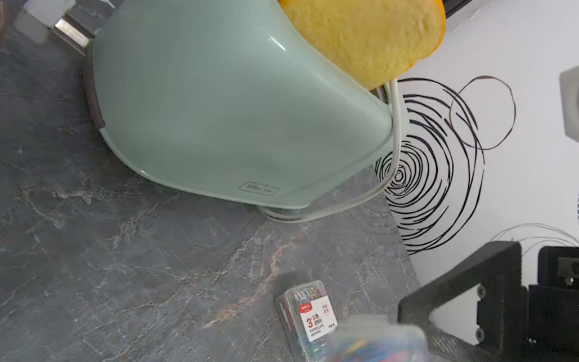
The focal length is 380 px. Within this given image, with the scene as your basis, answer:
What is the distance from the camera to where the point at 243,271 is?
35.3 cm

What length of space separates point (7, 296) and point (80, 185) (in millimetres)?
79

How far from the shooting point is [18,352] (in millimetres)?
224

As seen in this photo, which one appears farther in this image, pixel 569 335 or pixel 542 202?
pixel 542 202

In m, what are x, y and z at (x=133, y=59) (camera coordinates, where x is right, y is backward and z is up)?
(-0.096, -0.285, 0.072)

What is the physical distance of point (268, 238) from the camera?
0.40 metres

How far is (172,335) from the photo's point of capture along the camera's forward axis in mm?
281

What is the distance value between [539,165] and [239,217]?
0.50 m

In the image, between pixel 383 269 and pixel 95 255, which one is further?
pixel 383 269

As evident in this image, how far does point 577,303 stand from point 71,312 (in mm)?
273

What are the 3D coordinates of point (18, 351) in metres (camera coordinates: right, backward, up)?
(-0.135, -0.224, -0.083)

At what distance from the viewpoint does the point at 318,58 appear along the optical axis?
0.833 ft

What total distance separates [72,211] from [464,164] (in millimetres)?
582

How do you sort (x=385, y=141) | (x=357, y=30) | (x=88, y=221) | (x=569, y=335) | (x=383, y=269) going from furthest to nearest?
(x=383, y=269) → (x=385, y=141) → (x=88, y=221) → (x=357, y=30) → (x=569, y=335)

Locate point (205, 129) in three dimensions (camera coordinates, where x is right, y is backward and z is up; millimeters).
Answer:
(-52, -277, 31)

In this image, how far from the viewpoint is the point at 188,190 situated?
12.88 inches

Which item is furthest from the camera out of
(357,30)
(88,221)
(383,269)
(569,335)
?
(383,269)

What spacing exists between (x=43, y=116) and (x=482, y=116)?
60.4cm

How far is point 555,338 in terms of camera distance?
0.15 metres

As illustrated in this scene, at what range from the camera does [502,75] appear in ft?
2.01

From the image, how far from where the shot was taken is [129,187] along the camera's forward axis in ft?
1.03

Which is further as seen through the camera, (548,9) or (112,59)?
(548,9)

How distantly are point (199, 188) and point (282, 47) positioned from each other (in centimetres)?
13.6
